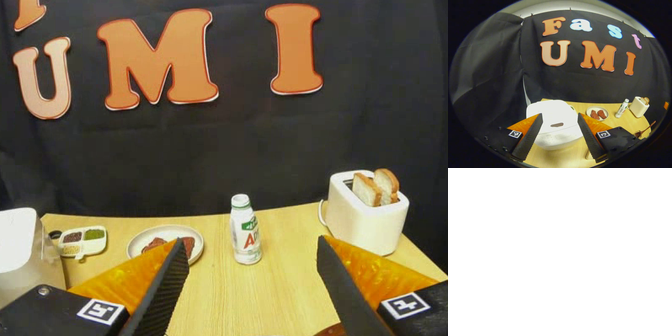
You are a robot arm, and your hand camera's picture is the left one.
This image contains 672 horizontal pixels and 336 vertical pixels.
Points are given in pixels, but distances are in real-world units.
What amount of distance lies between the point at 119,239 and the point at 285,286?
0.487m

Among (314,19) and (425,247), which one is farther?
(425,247)

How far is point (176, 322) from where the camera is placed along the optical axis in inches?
16.83

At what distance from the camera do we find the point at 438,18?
0.546 m

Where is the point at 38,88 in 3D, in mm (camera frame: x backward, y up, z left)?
(-764, 282, 681)

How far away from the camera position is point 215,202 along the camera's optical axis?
90.3 cm

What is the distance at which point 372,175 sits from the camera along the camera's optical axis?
0.538 meters

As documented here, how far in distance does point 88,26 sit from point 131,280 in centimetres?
87.6

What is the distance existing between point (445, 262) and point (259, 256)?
746mm

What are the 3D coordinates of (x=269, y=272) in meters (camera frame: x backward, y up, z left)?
(-0.541, -0.261, -0.091)

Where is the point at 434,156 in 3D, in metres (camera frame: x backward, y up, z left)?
(-0.767, 0.011, -0.760)

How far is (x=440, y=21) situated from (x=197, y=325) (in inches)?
45.81

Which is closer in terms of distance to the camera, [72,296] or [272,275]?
[72,296]

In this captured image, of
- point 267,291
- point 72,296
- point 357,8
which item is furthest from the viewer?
point 357,8

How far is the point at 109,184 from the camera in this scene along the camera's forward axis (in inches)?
35.43

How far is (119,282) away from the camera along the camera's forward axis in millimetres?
106

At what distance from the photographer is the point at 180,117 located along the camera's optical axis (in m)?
0.786

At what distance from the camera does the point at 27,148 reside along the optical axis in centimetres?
88.5

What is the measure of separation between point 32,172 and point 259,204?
0.930m

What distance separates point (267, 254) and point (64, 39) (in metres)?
0.939

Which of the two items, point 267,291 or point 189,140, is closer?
point 267,291

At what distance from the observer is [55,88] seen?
0.757 m

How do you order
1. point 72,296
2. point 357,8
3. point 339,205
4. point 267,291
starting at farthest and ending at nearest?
point 357,8 > point 339,205 > point 267,291 > point 72,296
